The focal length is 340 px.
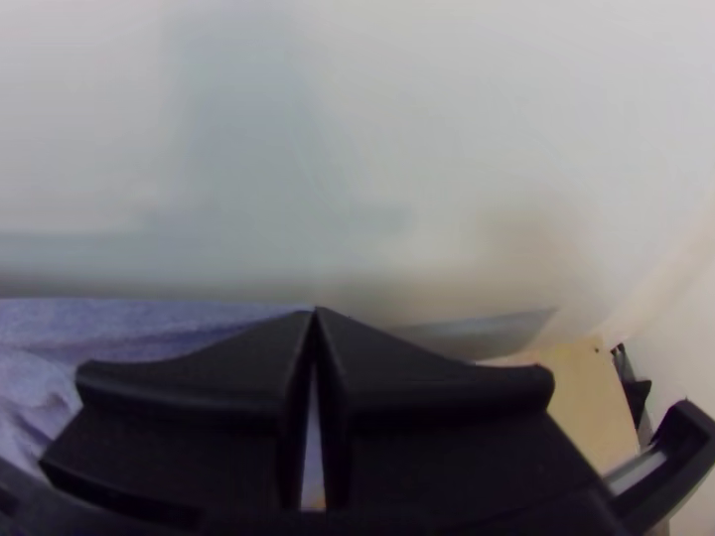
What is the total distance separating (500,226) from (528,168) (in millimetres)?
55

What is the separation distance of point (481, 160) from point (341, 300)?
14.9cm

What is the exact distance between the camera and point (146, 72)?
110mm

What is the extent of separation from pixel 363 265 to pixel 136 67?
19.0 centimetres

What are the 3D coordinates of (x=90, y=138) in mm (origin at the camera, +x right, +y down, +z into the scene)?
(-133, -62, 123)

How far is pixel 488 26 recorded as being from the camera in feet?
0.412

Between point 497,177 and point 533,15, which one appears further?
point 497,177

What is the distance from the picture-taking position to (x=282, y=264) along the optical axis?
0.739 ft

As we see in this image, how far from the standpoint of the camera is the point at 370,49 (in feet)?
0.419

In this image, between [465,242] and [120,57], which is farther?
[465,242]

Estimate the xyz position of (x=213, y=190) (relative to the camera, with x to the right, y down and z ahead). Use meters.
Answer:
(-0.077, -0.041, 0.168)

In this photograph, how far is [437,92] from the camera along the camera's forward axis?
151 millimetres

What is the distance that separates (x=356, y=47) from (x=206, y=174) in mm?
99

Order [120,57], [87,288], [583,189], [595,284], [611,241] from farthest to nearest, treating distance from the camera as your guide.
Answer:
[595,284] → [611,241] → [583,189] → [87,288] → [120,57]

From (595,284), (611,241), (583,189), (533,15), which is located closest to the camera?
(533,15)

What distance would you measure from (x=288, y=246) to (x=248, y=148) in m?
0.075

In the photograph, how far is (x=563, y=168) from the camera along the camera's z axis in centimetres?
21.2

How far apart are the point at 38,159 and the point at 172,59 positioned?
104mm

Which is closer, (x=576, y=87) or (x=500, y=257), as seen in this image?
(x=576, y=87)

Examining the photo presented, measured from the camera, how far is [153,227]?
17.8 centimetres

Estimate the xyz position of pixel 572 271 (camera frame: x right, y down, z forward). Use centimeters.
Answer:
(25.5, 1.2, 34.6)

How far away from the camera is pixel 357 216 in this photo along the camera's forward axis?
0.676 ft

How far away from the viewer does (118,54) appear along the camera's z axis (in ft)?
0.321
